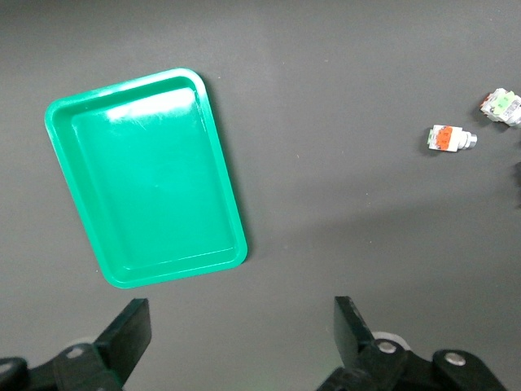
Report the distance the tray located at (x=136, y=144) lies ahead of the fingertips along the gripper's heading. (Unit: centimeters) 37.3
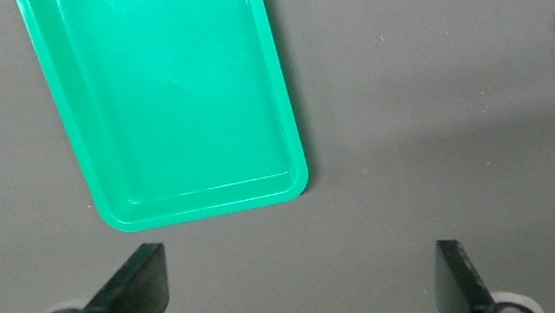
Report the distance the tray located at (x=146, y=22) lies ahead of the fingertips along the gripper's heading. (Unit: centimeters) 37.4
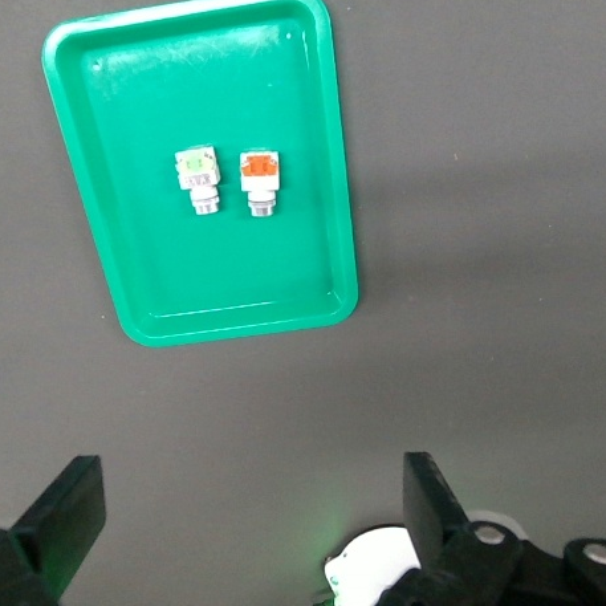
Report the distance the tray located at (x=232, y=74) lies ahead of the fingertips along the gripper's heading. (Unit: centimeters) 35.3
